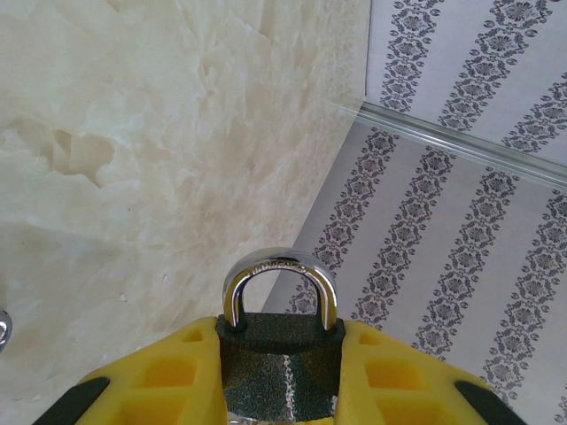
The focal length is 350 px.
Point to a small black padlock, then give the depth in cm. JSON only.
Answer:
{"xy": [278, 354], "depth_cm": 7.8}

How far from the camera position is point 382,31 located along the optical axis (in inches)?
23.61

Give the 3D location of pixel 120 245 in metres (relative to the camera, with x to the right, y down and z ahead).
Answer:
(-0.110, 0.021, 0.244)

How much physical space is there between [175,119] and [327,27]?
27.4cm

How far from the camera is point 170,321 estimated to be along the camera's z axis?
1.197ft

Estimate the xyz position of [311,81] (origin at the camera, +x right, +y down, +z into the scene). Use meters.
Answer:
(0.044, -0.172, 0.449)

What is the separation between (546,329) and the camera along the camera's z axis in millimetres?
673

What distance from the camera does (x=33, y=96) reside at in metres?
0.150

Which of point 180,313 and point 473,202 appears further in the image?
point 473,202

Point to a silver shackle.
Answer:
(278, 266)

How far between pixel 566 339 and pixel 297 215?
56.9cm

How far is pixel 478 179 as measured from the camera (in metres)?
0.763

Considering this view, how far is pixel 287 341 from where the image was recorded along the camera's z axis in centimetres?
8.2

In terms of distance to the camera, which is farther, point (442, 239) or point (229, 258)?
point (442, 239)

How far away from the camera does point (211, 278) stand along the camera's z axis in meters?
0.416

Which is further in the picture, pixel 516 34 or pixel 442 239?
pixel 442 239

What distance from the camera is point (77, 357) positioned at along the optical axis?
25.0cm

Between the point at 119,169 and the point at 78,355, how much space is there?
143 millimetres

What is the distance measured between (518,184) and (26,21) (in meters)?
0.866
